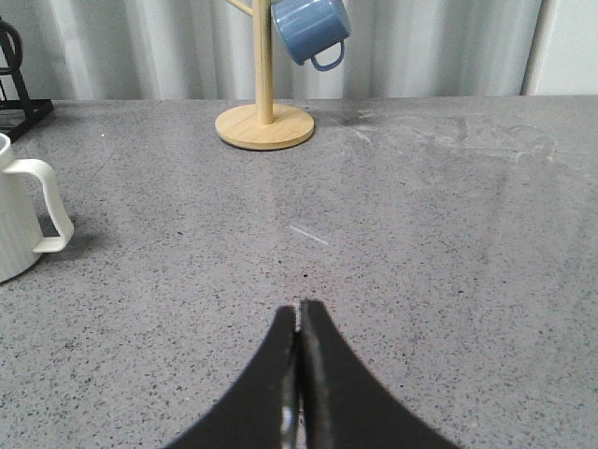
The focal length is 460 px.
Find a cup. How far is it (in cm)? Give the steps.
Pixel: (310, 25)
Edge pixels: (280, 35), (348, 35)
Apparent span = 348 - 280 = 68 px
True span ~ 7.7 cm
Distance = focal length * true span / apparent span = 460 * 7.7 / 68 = 52.1 cm
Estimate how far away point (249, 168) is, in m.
0.512
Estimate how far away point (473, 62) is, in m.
0.699
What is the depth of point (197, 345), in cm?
30.0
